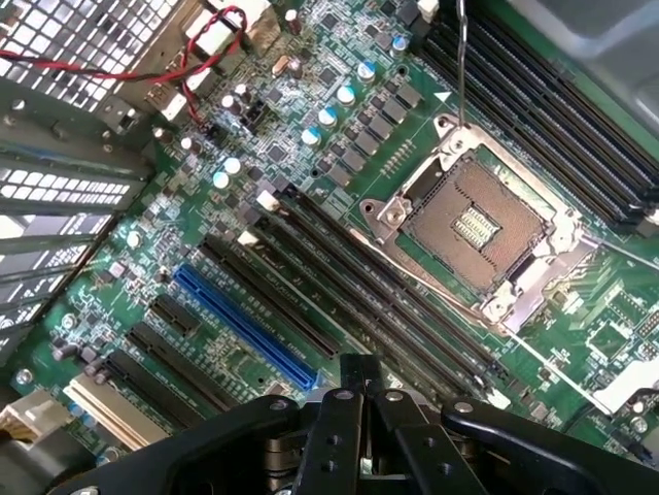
[INFO] camera range to the bare processor socket at (478,222) (cm): 20.6
[INFO] pixel (369,350) camera distance (cm): 21.2
[INFO] pixel (494,224) depth (from camera) (cm): 20.4
[INFO] camera-to-pixel (19,423) distance (cm): 20.0
[INFO] pixel (170,237) camera depth (cm): 21.4
